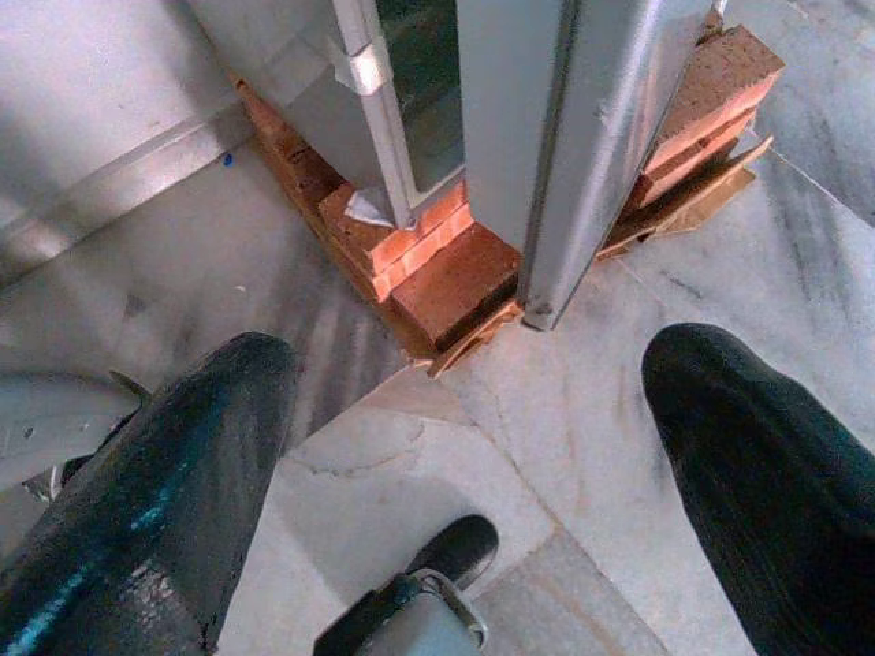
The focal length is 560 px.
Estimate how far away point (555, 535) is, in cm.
67.0
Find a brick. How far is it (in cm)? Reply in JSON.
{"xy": [469, 279], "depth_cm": 71.6}
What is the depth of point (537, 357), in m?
0.745
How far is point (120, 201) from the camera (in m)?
0.865
